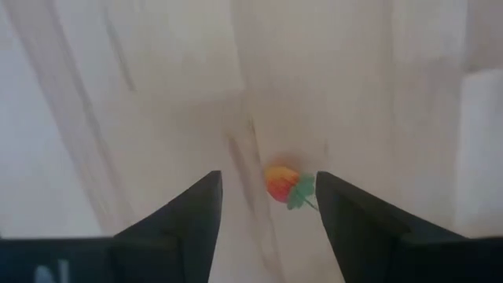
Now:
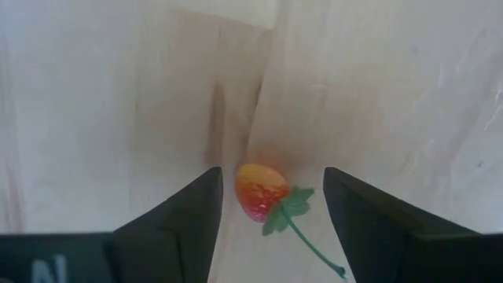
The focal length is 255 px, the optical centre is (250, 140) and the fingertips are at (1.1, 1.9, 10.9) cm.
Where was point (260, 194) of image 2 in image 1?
[283, 186]
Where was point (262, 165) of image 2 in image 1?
[277, 168]
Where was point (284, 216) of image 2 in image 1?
[300, 196]
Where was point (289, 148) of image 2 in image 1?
[290, 153]
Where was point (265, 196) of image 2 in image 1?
[286, 187]
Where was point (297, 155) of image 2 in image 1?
[298, 155]
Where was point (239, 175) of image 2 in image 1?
[266, 176]
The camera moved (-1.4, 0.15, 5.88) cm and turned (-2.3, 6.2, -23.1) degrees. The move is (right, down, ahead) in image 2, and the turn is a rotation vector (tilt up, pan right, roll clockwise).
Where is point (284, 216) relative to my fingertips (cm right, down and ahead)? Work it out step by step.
Same point in image 1: (300, 196)
Lens distortion: small
Corrected for the turn = (300, 196) rotated by (2.3, -6.2, 23.1) degrees = (249, 194)
Parallax in x = 249 − 284 = -35 px
Pixels from centre = 249 − 250 = -1 px
Depth = (focal length × move right − pixels from centre × move ahead) ÷ parallax = (255 × (-1.4) − (-1) × 5.88) ÷ (-35) = (-357 − (-5.88)) ÷ (-35) = -351.12 ÷ (-35) = 10.0 cm
Right of the camera = (x − centre x) × depth ÷ focal length = (284 − 250) × 10.0 ÷ 255 = 1.3 cm
Down from the camera = (y − centre y) × depth ÷ focal length = (216 − 140) × 10.0 ÷ 255 = 3.0 cm
Offset = (right, down, depth) − fingertips = (1.3, 3.0, 10.0) − (1.1, 1.9, 10.9) = (0.2, 1.1, -0.9) cm
Between the fingers? yes
